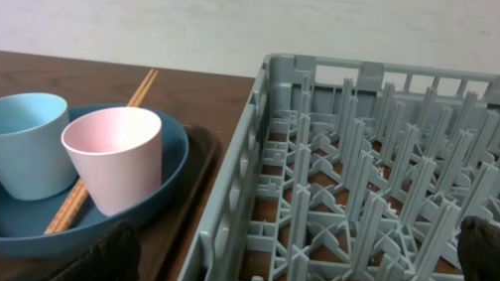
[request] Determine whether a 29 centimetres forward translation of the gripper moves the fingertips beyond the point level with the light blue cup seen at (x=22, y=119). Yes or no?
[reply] yes
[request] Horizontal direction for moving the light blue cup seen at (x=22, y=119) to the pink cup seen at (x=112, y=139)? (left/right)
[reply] right
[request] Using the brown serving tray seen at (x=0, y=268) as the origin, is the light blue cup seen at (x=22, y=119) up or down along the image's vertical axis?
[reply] up
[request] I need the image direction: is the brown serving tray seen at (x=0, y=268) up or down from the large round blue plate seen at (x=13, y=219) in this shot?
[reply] down
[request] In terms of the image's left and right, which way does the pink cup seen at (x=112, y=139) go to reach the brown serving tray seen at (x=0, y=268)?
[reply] left
